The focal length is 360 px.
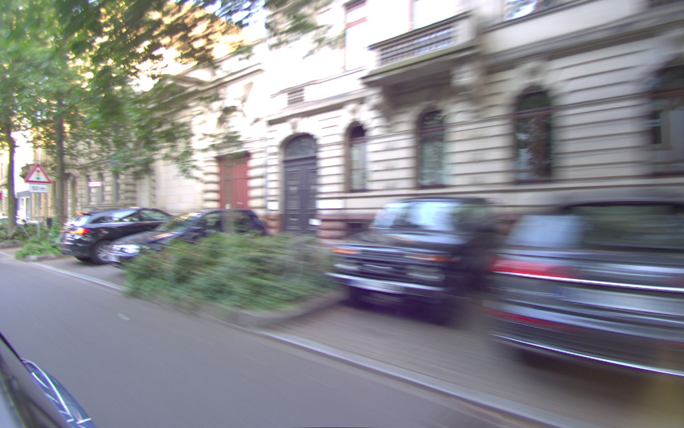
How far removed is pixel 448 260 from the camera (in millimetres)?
4169

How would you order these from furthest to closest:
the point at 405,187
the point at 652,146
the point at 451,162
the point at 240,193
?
the point at 240,193, the point at 405,187, the point at 451,162, the point at 652,146

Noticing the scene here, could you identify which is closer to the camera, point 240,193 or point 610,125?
point 610,125

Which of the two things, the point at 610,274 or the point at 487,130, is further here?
the point at 487,130

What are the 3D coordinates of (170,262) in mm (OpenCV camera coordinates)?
(-3397, 986, 7256)

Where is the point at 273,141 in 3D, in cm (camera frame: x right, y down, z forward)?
(-245, -269, 1376)

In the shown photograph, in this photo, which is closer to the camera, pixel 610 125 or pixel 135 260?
pixel 135 260

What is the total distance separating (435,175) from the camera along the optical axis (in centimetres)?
1062

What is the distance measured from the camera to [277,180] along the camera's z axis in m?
13.8

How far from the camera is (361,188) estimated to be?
11.7m

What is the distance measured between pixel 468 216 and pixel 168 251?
18.5 ft

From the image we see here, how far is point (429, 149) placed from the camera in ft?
35.2

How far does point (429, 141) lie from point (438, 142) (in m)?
0.58

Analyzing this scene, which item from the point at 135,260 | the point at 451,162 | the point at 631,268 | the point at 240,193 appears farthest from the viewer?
the point at 240,193

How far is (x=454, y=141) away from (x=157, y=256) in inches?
306

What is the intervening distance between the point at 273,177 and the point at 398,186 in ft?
17.9

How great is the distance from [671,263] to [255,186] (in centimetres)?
1327

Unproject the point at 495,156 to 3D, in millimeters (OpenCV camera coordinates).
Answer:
(3923, -1362, 8808)

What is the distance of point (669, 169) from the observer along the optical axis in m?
7.25

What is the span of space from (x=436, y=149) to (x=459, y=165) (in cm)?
105

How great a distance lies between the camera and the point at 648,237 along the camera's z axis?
2497mm

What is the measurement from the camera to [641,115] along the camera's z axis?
713 cm

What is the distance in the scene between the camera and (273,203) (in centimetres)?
1375
